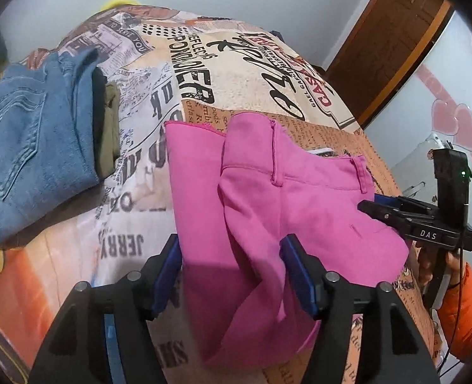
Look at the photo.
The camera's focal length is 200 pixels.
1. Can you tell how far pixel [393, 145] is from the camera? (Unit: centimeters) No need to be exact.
~94 cm
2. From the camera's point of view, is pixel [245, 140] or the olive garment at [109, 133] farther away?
the olive garment at [109, 133]
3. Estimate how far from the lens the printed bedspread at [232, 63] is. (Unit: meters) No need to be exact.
~0.23 m
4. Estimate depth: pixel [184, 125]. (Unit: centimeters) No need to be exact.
~13 cm
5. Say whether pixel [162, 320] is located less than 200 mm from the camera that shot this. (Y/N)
Y
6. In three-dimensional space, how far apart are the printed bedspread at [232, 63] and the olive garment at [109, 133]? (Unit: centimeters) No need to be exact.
~19 cm
